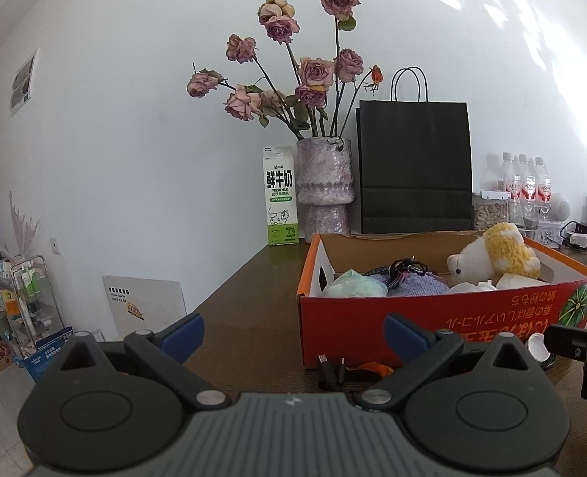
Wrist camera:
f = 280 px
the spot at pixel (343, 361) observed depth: 210 mm
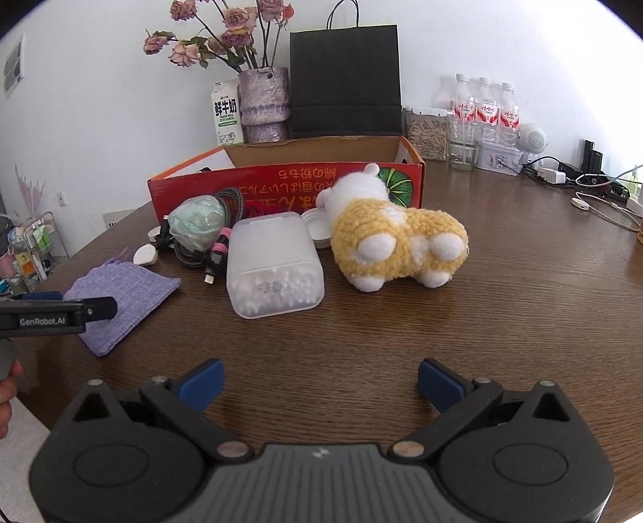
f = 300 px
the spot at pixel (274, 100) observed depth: 605 mm
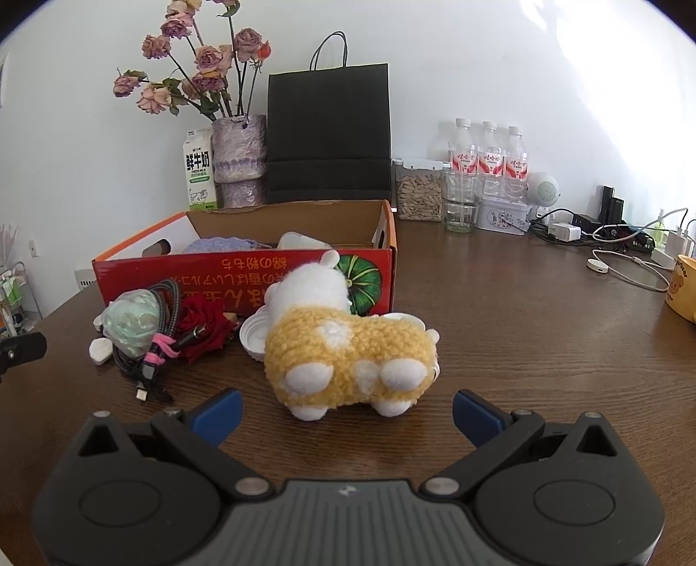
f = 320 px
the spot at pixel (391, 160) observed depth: 588 mm
